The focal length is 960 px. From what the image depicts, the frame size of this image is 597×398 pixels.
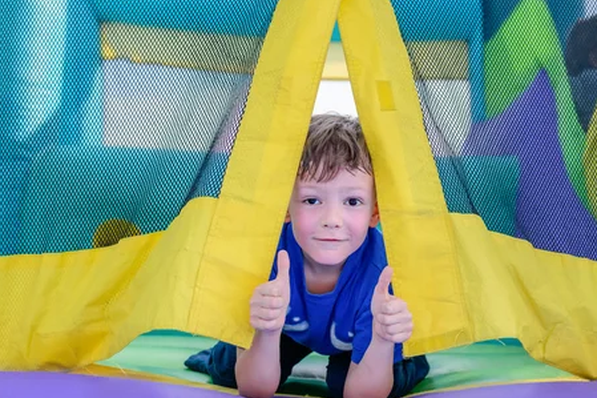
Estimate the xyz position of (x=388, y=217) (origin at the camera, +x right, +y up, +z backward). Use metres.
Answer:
(0.12, -0.03, -1.30)

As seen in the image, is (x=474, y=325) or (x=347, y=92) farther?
(x=347, y=92)

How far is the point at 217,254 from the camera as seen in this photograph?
49.6 inches

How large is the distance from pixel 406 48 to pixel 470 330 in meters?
0.40

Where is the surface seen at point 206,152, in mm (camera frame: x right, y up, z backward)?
(-127, 64, -1336)

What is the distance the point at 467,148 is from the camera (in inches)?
53.9

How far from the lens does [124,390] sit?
120cm

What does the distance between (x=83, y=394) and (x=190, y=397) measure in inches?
5.1

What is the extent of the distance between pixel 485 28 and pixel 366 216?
0.35 m

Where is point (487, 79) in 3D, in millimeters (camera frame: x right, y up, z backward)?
(274, 174, -1386)

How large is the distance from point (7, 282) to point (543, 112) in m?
0.81

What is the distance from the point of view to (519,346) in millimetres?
1821

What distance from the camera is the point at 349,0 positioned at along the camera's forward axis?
1.32 m

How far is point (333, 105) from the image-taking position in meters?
3.51

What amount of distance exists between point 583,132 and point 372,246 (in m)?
0.36

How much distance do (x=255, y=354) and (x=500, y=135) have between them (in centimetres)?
47

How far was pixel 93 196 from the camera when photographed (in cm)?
138

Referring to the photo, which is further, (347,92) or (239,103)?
(347,92)

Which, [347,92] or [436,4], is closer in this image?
[436,4]

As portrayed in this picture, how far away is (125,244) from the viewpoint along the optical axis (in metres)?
1.37

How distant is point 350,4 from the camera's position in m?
1.32
